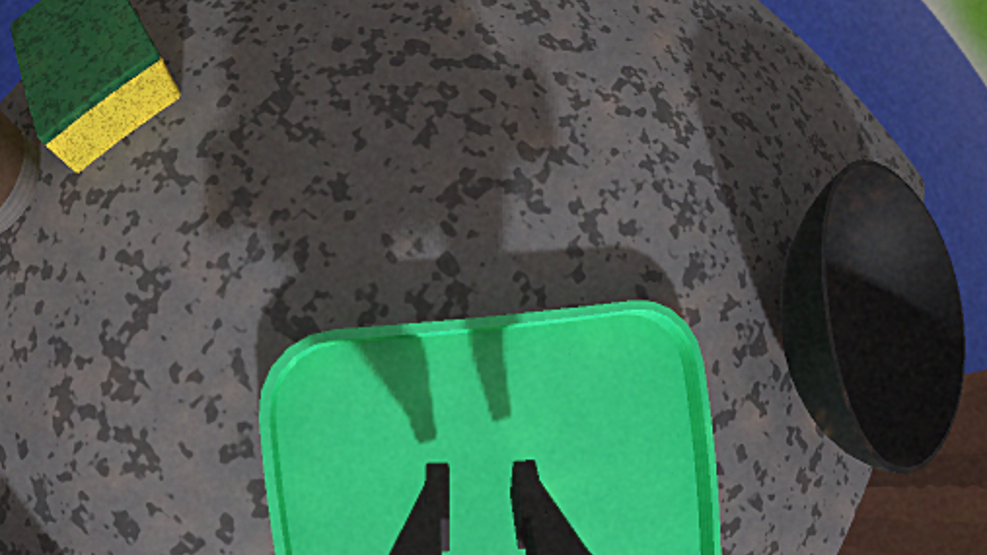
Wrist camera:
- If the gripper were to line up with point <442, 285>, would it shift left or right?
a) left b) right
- a)
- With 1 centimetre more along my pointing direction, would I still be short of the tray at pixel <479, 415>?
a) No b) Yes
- b)
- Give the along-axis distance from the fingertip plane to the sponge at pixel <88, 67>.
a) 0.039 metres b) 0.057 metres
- b)
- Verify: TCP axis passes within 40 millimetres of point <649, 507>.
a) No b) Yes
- a)
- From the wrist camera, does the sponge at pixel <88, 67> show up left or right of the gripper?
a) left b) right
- a)
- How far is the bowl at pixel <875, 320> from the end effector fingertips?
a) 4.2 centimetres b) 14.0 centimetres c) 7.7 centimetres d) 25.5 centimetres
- d)
